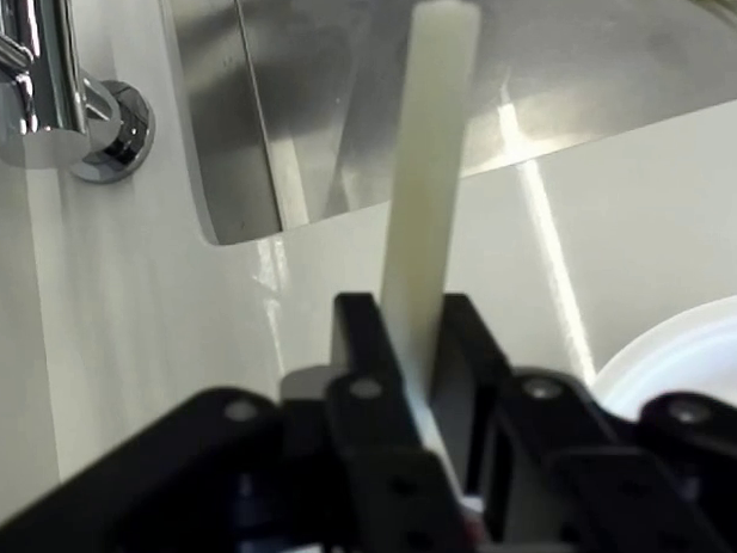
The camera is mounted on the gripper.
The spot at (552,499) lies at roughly 4.3 inches from the camera.
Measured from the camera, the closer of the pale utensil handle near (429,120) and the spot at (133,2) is the pale utensil handle near (429,120).
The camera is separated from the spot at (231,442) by 4.4 inches.
